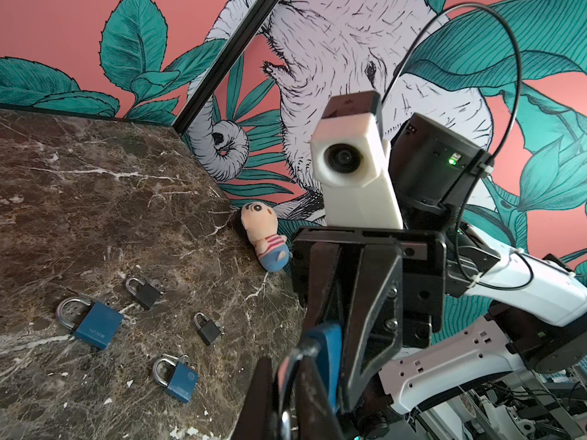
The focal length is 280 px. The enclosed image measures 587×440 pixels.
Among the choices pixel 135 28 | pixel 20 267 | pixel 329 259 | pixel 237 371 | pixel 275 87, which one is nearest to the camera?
pixel 329 259

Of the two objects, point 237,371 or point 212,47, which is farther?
point 212,47

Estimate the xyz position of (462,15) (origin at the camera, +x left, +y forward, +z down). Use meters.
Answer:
(-0.358, 0.593, -0.406)

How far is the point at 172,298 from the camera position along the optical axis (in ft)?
1.496

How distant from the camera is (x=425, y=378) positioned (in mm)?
440

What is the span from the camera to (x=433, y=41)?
24.43 inches

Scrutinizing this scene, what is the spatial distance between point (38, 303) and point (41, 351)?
0.054m

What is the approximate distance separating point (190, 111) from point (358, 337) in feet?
2.786

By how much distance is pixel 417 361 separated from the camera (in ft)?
1.512

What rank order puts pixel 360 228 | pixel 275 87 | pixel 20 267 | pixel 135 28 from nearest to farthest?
pixel 360 228 → pixel 20 267 → pixel 135 28 → pixel 275 87

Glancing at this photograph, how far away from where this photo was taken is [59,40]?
17.93 inches

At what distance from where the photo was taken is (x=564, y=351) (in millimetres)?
359

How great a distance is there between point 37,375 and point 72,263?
0.136 m

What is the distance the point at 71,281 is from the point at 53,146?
246 mm

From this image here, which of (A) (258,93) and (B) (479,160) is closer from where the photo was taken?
(B) (479,160)

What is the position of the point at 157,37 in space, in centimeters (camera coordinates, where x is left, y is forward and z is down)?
(29.6, 58.5, -37.2)

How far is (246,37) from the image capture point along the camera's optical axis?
2.417ft

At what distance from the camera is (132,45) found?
0.560 metres

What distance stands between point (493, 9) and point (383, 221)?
25.97 inches

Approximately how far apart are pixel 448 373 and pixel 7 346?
1.802 ft

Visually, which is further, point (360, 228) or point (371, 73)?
point (371, 73)

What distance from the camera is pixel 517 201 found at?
63.8 centimetres

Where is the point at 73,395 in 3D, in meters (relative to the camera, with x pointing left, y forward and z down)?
(0.237, 0.296, 0.176)
